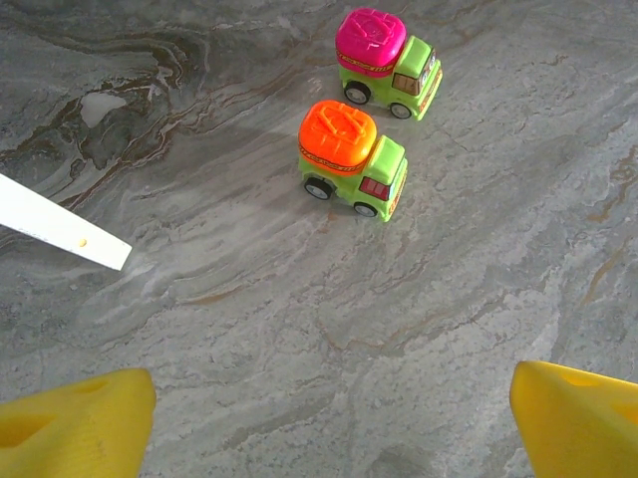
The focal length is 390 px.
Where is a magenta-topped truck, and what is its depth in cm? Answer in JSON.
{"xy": [391, 67], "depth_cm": 17.2}
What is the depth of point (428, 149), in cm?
19.1
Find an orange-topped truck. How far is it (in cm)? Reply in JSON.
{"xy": [353, 163], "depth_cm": 15.2}
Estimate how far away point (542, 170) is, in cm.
18.9
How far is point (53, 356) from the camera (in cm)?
15.9
